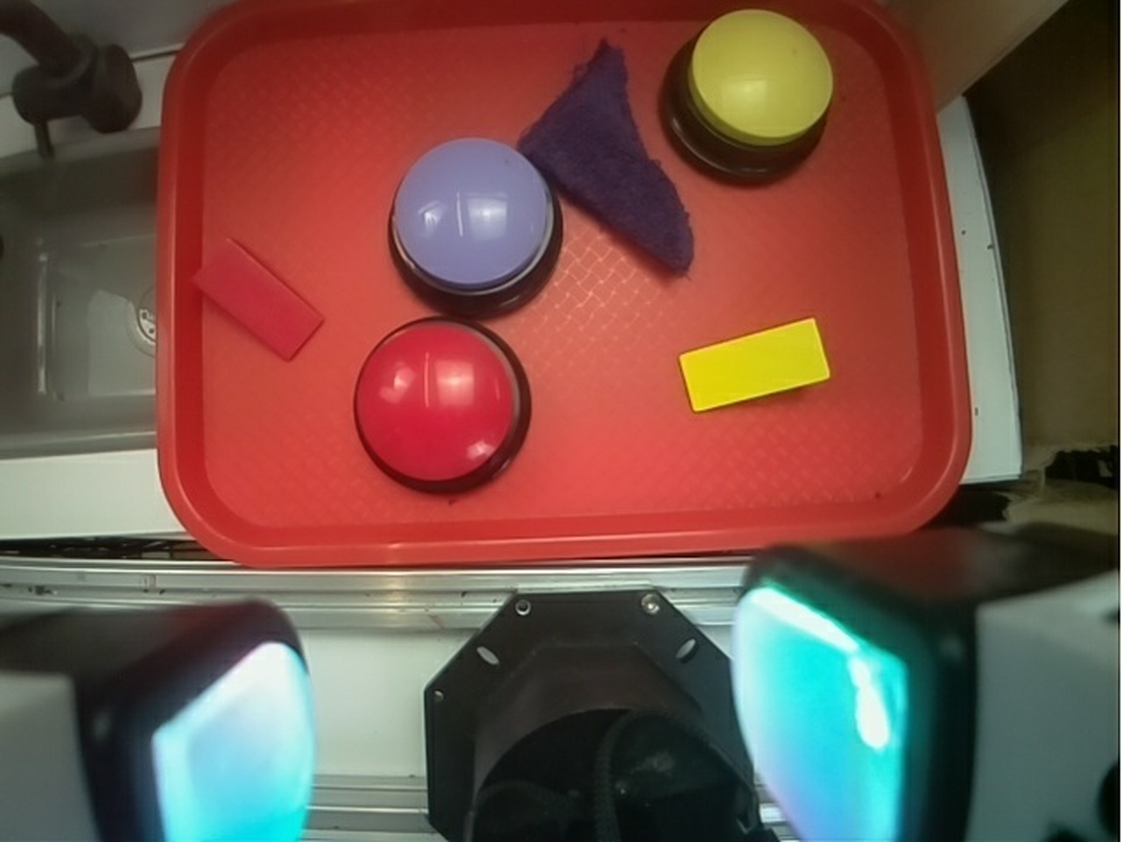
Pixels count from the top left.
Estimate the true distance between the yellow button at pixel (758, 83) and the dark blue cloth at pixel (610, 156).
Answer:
around 3.1 in
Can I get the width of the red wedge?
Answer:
around 1.2 in
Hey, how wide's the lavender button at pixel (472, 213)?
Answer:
around 2.9 in
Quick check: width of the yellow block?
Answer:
around 1.2 in
